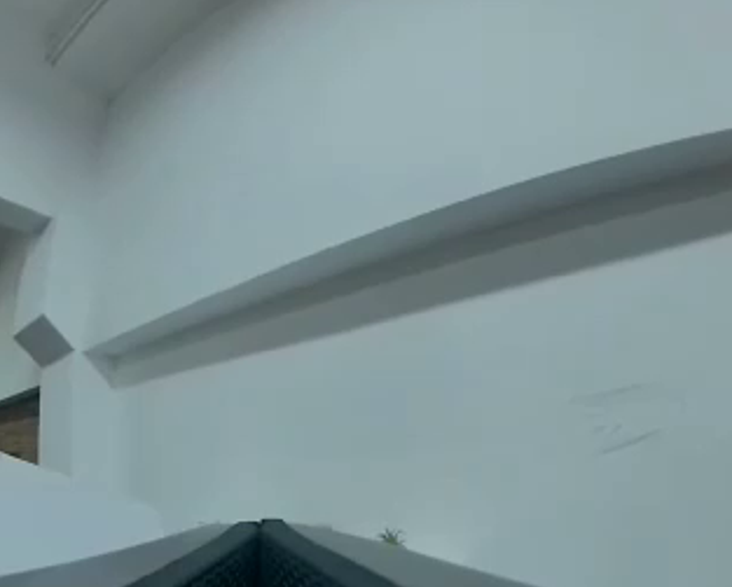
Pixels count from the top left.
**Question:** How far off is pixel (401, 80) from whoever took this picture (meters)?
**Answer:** 0.916

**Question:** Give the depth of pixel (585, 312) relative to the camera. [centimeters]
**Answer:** 75.8

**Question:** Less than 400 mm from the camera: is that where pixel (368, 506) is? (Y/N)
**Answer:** N

